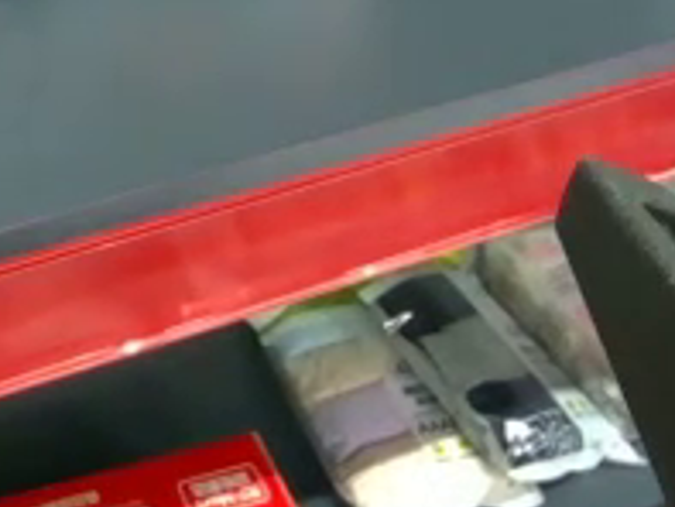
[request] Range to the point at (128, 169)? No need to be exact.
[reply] 14 inches
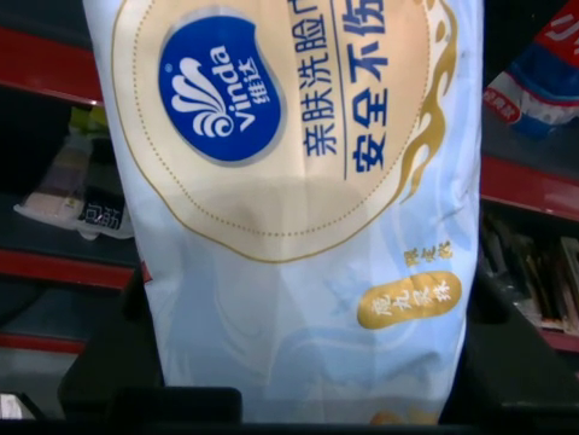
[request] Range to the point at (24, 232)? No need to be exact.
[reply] 24 inches
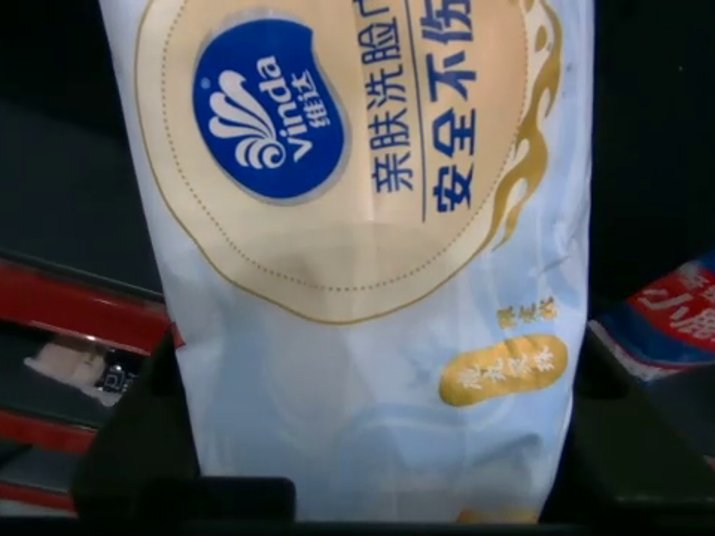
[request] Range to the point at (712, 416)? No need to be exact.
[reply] 19 inches
